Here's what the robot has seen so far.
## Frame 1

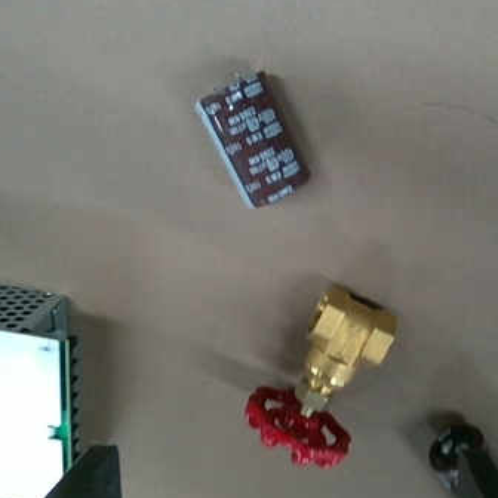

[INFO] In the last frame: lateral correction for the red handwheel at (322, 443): 0.9 centimetres to the right
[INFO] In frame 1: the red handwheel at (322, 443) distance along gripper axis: 8.7 centimetres
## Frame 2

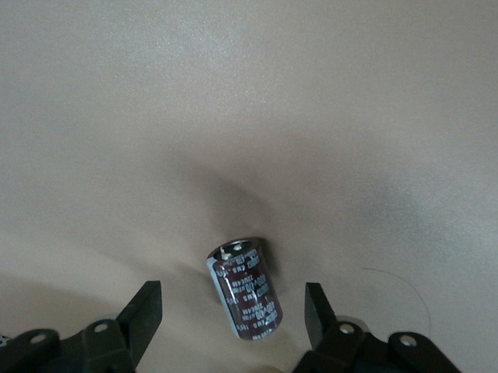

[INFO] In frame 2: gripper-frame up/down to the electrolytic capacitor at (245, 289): 1.3 centimetres up
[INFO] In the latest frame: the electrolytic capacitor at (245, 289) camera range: 15.2 centimetres
